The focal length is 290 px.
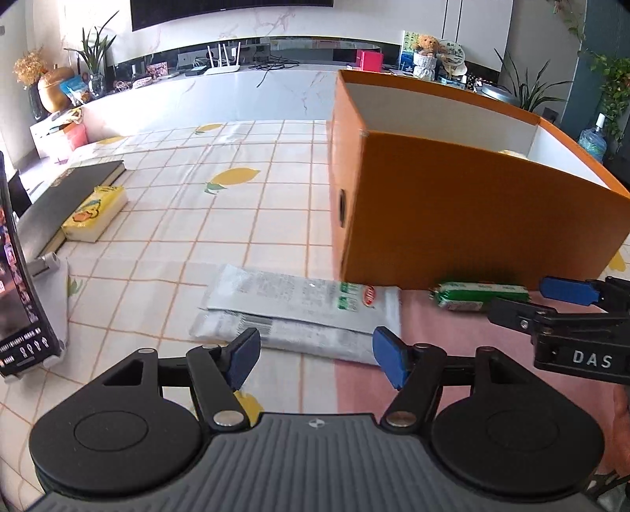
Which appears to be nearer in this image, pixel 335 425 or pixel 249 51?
pixel 335 425

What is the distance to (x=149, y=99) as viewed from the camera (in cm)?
131.2

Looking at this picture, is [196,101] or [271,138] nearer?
[271,138]

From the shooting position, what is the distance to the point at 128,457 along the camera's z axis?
41 millimetres

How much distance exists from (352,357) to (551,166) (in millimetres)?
357

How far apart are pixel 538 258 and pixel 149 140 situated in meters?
0.543

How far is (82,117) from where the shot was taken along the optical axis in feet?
4.223

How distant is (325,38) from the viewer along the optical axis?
1.367m

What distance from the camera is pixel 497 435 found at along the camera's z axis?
0.048 meters

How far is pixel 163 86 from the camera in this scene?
1.272 meters

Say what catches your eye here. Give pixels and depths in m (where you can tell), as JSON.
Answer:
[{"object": "black book", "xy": [66, 197]}, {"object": "yellow packet", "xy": [95, 213], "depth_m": 0.233}, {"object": "stand", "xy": [59, 305]}, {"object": "orange box", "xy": [453, 221], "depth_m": 0.164}, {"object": "tablecloth", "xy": [219, 213], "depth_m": 0.267}, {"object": "green sausage stick", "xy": [482, 295], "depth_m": 0.187}]

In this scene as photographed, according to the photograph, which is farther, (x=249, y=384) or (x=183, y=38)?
(x=183, y=38)

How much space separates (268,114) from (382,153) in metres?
1.575

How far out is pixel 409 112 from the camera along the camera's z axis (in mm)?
302

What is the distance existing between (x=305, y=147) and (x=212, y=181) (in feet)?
0.434

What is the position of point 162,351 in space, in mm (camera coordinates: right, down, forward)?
(-101, 58, 168)

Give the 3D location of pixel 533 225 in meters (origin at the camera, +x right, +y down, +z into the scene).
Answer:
(0.151, -0.026, 0.162)

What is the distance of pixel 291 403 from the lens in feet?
0.500
